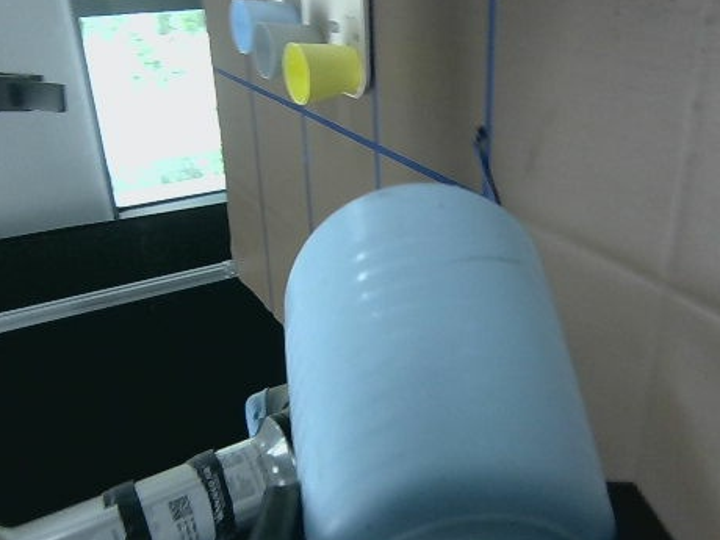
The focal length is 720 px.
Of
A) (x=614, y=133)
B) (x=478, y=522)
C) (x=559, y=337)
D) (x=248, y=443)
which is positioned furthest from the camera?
(x=248, y=443)

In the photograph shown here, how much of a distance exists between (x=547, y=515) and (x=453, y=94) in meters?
0.696

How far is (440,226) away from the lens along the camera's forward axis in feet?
0.505

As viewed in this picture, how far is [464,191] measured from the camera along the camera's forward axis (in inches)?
6.58

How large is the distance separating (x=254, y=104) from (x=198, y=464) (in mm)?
796

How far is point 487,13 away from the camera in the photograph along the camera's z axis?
0.688 metres

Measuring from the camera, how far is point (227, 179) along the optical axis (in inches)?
64.61

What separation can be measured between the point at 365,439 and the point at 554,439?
33 millimetres

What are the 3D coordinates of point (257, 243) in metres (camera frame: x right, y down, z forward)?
(-0.217, -0.057, 1.555)

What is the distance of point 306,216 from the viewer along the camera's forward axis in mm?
1259

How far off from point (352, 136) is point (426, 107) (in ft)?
0.690

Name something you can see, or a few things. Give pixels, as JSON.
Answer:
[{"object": "bright window", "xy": [143, 83]}]

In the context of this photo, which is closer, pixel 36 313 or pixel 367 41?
pixel 367 41

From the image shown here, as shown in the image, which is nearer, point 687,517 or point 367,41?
point 687,517

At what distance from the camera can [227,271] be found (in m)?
1.816

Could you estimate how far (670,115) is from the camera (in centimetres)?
52.6

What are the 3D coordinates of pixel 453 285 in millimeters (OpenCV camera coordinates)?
(18, 3, 140)

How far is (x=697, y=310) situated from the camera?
0.547m
